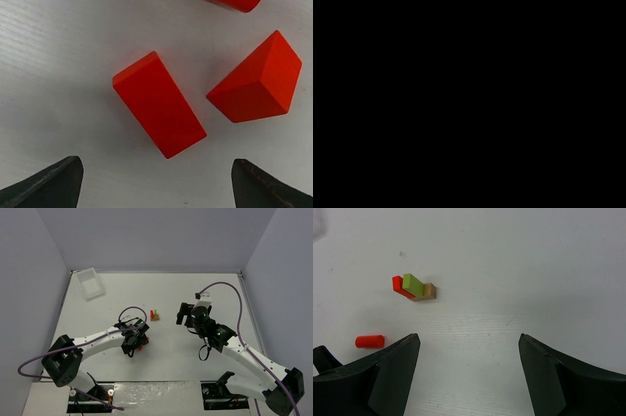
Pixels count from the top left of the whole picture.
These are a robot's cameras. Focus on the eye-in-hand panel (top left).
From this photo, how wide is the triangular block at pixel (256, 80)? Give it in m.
0.033 m
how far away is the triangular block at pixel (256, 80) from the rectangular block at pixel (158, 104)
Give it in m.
0.046 m
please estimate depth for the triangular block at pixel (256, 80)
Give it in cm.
14.1 cm
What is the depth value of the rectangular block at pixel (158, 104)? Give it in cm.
15.1 cm
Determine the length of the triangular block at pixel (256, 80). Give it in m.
0.047 m
